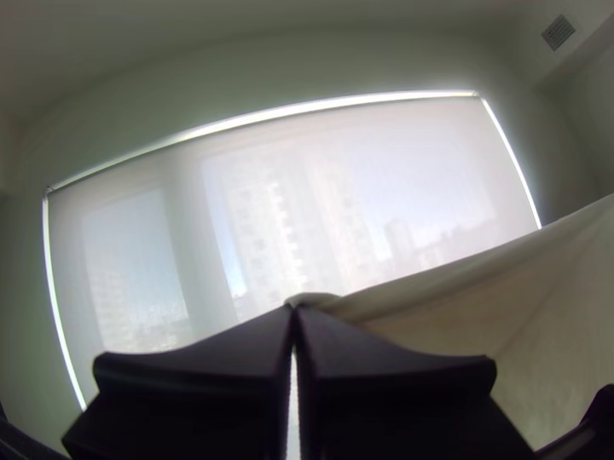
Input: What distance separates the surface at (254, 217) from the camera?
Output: 895 mm.
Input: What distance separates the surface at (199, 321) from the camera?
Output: 816 mm.
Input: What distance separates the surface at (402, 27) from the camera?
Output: 1132 mm.
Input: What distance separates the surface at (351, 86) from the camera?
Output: 1023 mm.
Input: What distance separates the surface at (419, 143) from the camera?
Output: 997 mm.
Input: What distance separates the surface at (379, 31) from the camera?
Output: 1110 mm.
